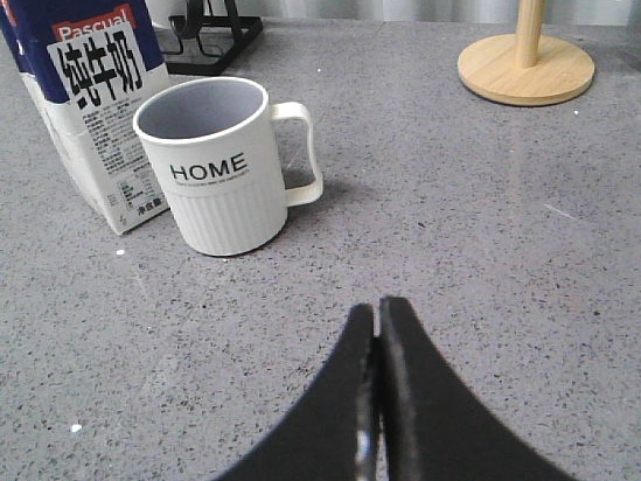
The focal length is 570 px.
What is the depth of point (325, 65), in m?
0.617
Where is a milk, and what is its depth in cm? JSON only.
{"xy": [84, 71], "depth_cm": 34.4}
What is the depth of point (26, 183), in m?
0.485
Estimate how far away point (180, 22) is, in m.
0.564
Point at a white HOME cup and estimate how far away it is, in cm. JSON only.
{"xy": [223, 169], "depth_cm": 34.1}
